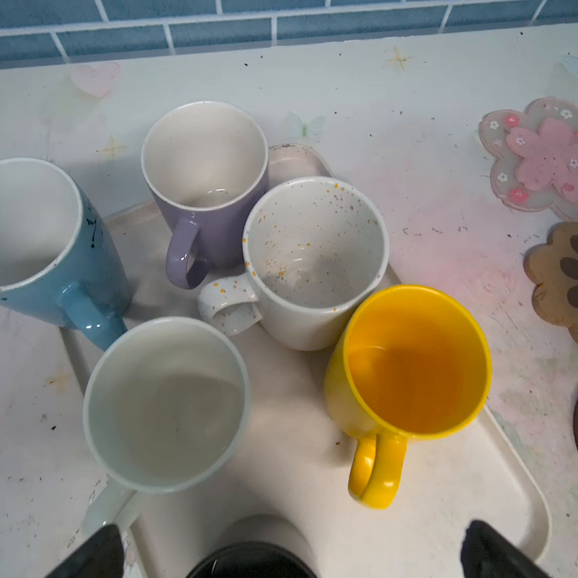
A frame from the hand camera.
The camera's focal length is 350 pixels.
### Reading the photo as a north-up map, which of the handle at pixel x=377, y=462 or the speckled mug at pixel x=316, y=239 would you reach first when walking in from its southern edge?
the handle

### To make 'the handle is ___ the camera than the speckled mug' false, which would you put in the blank, farther from or closer to?
farther from

### If a banner gradually covered the image from the bottom up, which of the speckled mug or the handle would be hidden first?
the handle

